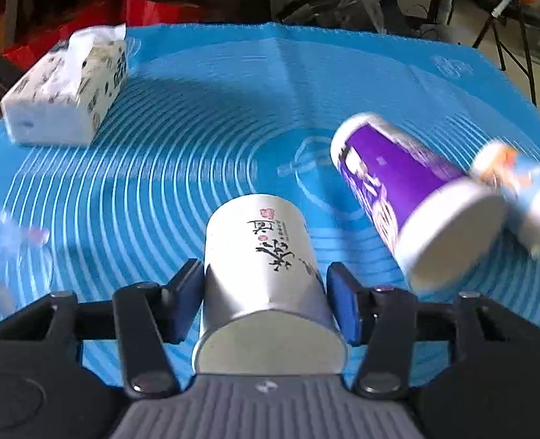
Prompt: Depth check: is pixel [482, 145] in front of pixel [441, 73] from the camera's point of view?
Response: yes

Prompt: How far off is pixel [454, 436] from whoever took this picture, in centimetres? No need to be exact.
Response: around 5 cm

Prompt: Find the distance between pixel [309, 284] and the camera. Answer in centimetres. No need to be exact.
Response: around 13 cm

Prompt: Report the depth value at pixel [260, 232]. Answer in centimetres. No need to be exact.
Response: around 14 cm

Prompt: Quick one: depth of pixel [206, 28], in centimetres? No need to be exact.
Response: around 50 cm

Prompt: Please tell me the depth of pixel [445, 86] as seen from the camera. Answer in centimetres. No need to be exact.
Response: around 44 cm

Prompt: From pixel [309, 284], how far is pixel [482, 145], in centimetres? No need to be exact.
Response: around 32 cm

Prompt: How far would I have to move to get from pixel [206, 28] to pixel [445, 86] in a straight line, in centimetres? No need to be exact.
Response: around 34 cm

